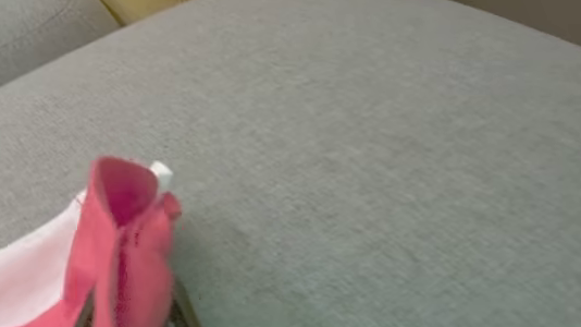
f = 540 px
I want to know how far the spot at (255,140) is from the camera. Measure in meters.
0.226 meters
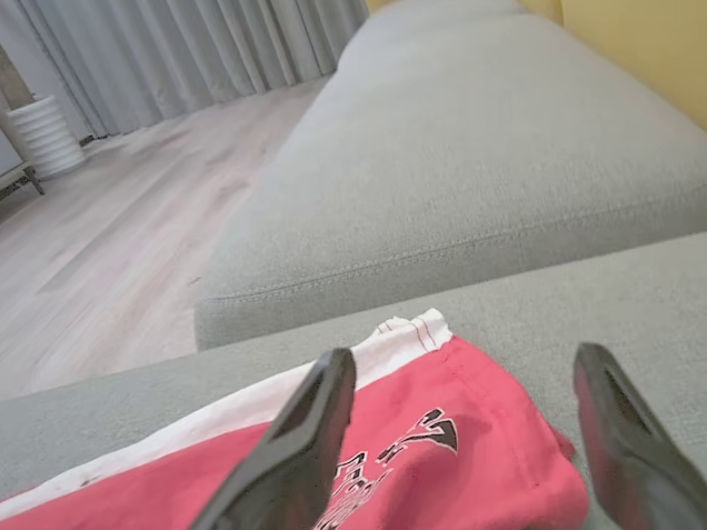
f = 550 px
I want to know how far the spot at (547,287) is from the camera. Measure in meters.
0.318 meters
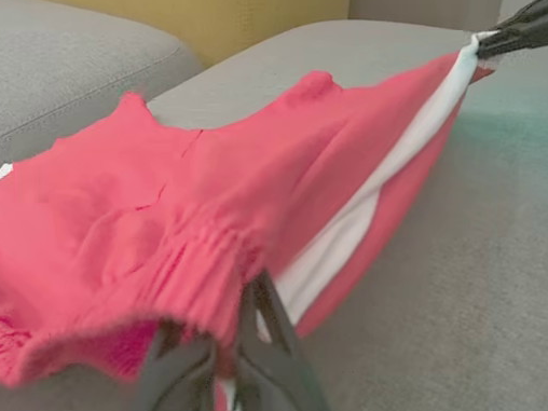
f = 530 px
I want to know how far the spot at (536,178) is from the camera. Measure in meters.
0.322 meters
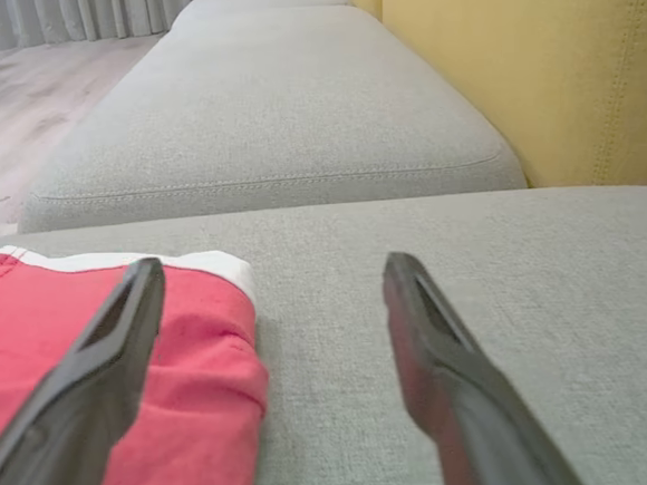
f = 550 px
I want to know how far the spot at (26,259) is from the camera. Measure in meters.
0.271 meters
